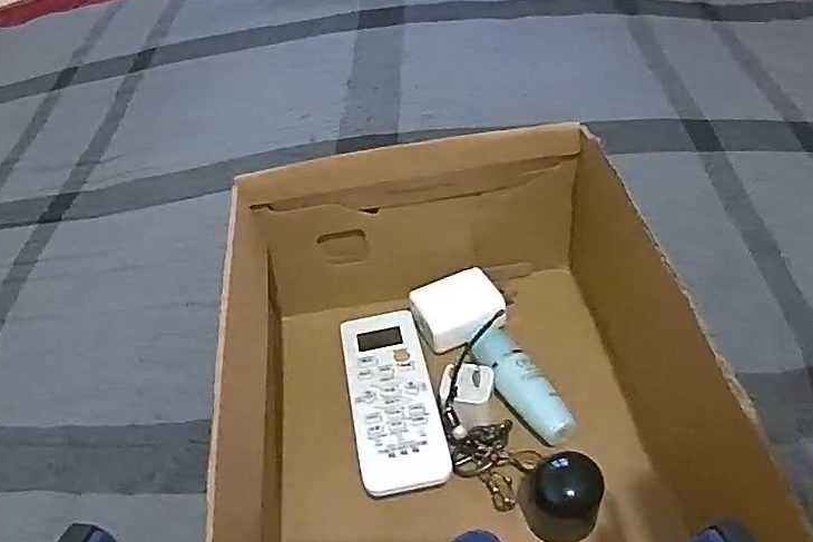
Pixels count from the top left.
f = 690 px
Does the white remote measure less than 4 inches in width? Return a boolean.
True
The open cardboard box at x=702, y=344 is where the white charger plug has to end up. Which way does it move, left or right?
Right.
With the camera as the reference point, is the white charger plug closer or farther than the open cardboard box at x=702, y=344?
Farther.
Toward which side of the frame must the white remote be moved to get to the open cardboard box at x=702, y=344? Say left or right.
Right.
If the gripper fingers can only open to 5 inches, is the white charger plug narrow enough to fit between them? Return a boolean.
True
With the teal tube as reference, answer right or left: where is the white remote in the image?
Left.
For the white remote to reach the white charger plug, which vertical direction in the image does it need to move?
Up.
